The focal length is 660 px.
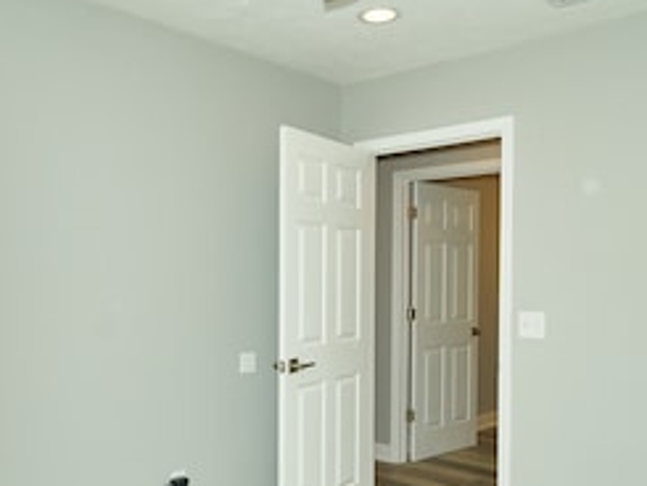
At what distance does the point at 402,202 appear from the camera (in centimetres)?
517

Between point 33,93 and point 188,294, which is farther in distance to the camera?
point 188,294

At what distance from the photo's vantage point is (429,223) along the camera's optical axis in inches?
211

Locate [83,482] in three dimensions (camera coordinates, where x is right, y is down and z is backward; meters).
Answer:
(-1.03, 1.02, -2.65)

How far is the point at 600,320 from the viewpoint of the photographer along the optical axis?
3113 millimetres

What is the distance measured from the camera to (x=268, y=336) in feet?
11.7

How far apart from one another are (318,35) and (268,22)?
11.4 inches

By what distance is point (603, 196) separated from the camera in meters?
3.15

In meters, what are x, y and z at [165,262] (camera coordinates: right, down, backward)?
(-0.76, 0.10, -3.05)

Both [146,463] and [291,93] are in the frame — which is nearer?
[146,463]

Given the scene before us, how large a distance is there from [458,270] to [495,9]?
294 centimetres

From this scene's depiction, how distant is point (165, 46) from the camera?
3084 mm

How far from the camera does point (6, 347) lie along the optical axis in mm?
2448

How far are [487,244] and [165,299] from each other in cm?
413

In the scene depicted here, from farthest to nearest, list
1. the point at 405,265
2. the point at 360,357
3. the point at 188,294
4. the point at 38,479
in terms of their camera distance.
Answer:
1. the point at 405,265
2. the point at 360,357
3. the point at 188,294
4. the point at 38,479

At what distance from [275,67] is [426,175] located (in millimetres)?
1839

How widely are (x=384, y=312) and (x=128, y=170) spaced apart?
2.76m

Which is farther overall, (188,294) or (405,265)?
(405,265)

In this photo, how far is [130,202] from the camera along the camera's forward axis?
2.91 meters

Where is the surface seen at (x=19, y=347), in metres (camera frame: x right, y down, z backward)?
(-1.21, 0.42, -2.49)

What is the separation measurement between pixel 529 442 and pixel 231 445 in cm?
148

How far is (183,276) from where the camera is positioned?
313 cm

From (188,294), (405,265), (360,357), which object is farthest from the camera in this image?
(405,265)
